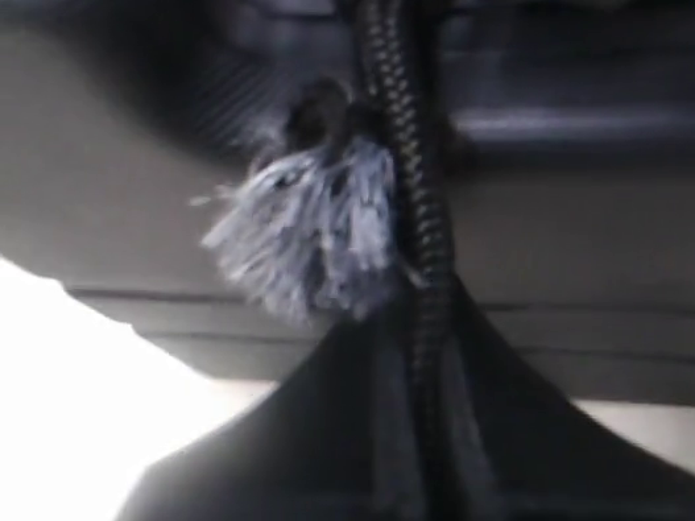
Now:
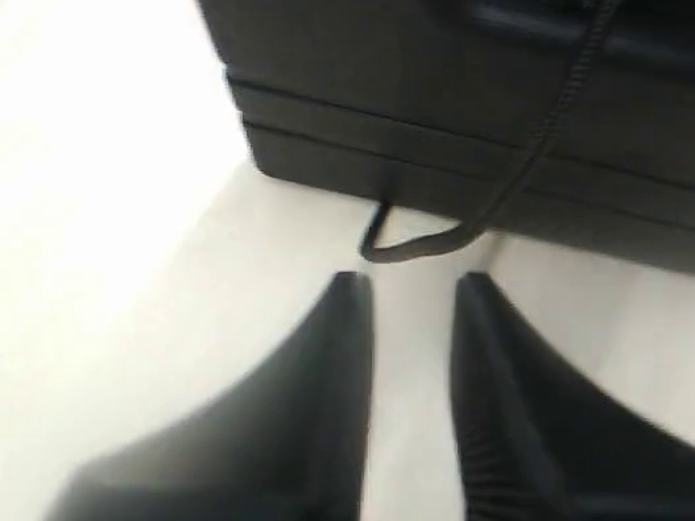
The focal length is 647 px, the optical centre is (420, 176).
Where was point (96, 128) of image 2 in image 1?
[45, 369]
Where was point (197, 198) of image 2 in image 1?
[157, 440]
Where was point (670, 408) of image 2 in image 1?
out of view
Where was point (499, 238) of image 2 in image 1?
hidden
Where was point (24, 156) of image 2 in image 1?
out of view
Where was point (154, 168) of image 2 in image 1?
[108, 408]
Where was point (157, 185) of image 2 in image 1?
[112, 431]
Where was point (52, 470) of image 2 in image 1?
out of view
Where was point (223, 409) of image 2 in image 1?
on the gripper
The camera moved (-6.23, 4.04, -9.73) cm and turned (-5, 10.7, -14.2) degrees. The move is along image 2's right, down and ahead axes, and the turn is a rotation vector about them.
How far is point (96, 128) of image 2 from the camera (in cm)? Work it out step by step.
Match in image 1: (45, 369)
Lens distortion: small
Without the rotation = (45, 369) rotated by (5, -10.7, 14.2) degrees = (-165, 207)
Shift in x = -165 - 96 = -261 px
Pixels from centre = -165 - 420 = -585 px
Depth = (focal length * move right - pixels from centre * move ahead) / shift = (647 * (-6.23) - (-585) * (-9.73)) / (-261) = (-4030.81 - 5692.05) / (-261) = -9722.86 / (-261) = 37.3 cm
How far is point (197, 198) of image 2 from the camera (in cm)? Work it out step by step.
Match in image 1: (157, 440)
Lens distortion: small
Without the rotation = (157, 440) rotated by (5, -10.7, 14.2) degrees = (-43, 309)
Shift in x = -43 - 197 = -240 px
Pixels from centre = -43 - 420 = -463 px
Depth = (focal length * move right - pixels from centre * move ahead) / shift = (647 * (-6.23) - (-463) * (-9.73)) / (-240) = (-4030.81 - 4504.99) / (-240) = -8535.8 / (-240) = 35.6 cm
